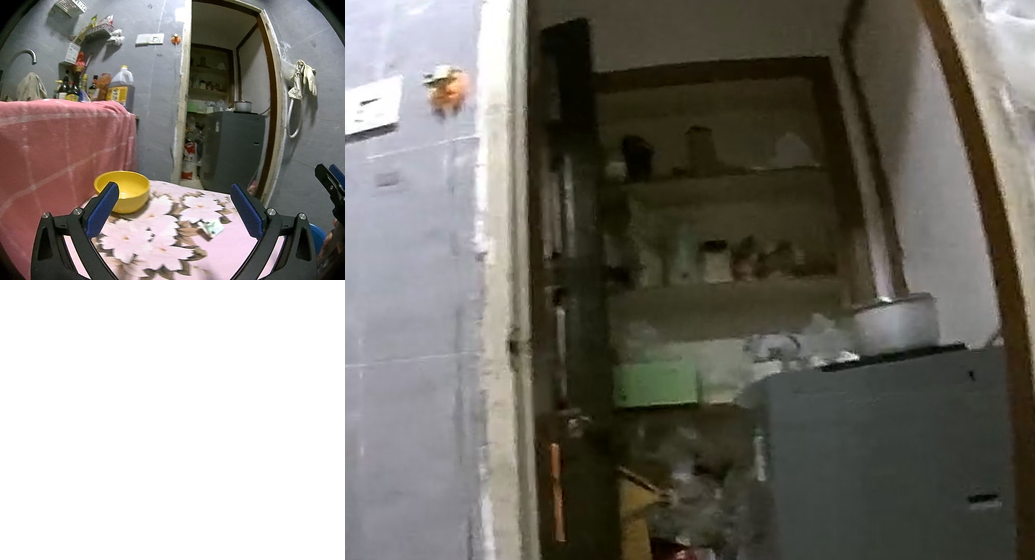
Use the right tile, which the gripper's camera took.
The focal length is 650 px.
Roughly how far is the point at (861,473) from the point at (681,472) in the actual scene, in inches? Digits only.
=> 26.9
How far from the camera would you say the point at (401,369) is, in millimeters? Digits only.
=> 729
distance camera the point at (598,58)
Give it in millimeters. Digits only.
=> 2167
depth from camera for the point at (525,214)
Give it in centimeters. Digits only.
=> 83.3
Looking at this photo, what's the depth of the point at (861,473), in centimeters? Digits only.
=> 103.2
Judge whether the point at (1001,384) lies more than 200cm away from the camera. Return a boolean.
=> False
